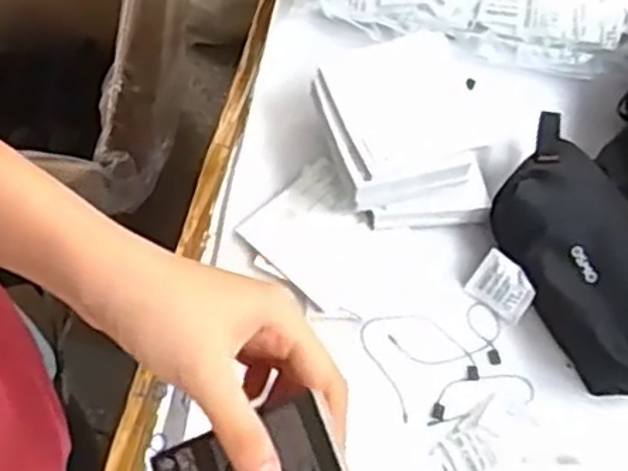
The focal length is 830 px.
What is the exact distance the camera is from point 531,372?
2.048ft

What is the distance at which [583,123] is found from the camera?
74.2 cm

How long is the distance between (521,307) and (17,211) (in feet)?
1.315

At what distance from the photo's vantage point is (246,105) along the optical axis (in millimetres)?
689

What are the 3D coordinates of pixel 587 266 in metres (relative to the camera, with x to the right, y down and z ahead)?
(0.191, 0.020, 0.613)

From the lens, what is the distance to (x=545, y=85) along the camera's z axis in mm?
727

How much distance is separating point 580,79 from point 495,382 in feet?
0.926

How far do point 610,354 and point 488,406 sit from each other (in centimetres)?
8.8

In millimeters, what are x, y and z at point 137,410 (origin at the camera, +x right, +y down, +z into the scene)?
(-119, 117, 563)

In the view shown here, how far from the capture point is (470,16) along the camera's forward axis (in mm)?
698

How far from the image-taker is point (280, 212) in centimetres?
64.1

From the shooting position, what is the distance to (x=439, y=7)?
694 millimetres

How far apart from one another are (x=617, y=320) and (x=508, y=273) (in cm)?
7.6

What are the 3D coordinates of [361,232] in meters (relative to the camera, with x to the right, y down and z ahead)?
(0.034, -0.003, 0.642)

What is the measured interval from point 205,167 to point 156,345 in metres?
0.338

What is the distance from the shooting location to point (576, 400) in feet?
2.031

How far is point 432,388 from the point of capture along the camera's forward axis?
60.1 centimetres
